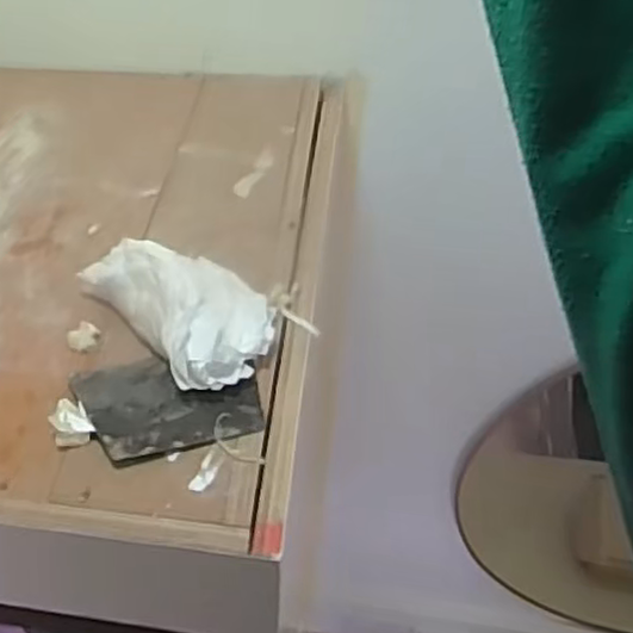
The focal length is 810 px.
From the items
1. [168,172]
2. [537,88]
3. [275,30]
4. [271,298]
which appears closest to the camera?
[537,88]

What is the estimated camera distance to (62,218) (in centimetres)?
76.0

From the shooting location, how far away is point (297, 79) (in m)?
0.972

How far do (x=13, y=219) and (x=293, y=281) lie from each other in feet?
0.945

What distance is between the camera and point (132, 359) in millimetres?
625

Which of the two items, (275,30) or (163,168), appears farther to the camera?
(275,30)

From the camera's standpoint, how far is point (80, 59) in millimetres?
956

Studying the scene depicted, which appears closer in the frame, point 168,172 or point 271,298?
point 271,298

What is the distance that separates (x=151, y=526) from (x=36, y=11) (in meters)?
0.675

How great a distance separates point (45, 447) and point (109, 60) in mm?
577

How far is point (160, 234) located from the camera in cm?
74.8

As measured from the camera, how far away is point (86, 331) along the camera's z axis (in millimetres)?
644

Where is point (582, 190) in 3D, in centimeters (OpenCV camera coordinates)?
(7.2, -3.5, 23.9)

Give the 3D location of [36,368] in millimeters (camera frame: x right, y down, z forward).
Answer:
(-224, 42, 618)

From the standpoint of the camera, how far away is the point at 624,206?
23.3 cm

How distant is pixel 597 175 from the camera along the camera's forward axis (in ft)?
0.770

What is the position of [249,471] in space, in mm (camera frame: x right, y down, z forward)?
(-48, 108, 563)

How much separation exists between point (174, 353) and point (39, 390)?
0.382 feet

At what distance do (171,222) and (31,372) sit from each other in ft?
0.710

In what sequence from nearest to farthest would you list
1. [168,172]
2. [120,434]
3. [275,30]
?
[120,434] < [168,172] < [275,30]

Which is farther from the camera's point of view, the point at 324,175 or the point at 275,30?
the point at 275,30

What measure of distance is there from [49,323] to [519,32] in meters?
0.511

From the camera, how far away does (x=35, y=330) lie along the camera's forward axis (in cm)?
64.5
